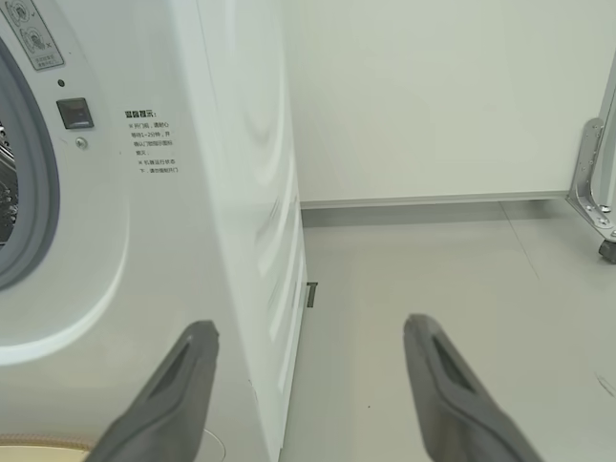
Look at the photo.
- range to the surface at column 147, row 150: 34.1 cm
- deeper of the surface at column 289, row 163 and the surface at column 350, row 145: the surface at column 350, row 145
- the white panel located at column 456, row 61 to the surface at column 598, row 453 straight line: 69.1 cm
